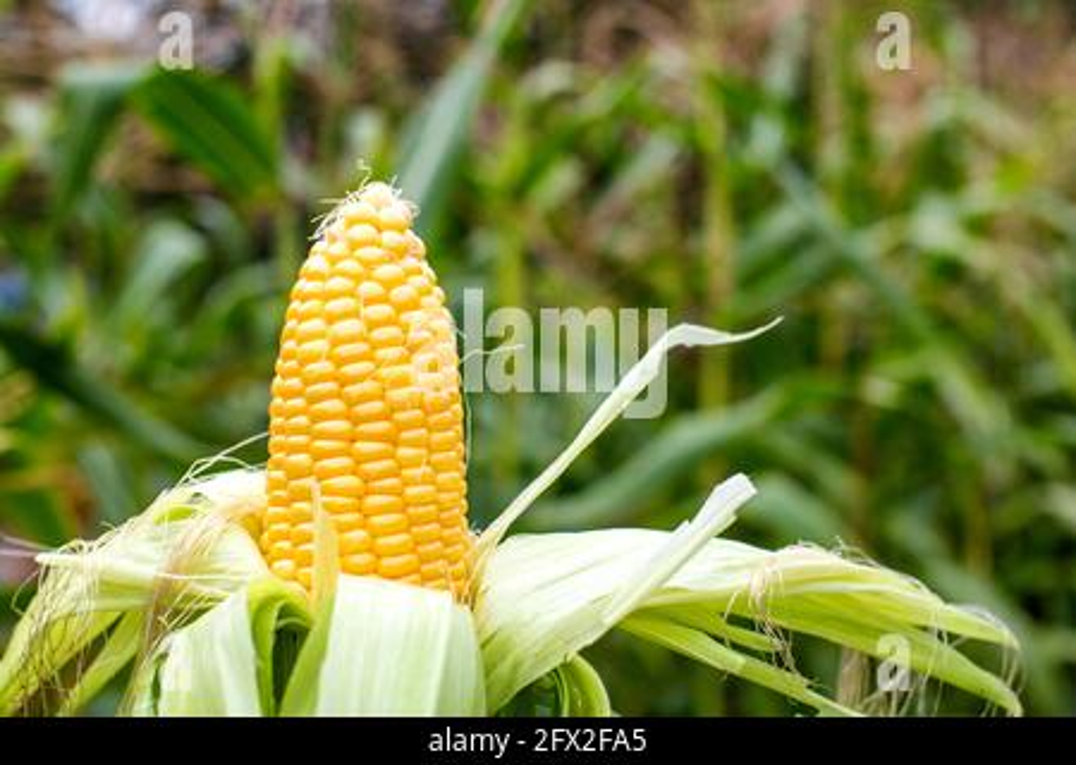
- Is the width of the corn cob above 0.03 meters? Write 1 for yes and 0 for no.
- 1
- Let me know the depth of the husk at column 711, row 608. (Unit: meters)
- ~0.55 meters
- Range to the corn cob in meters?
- ~0.53 meters
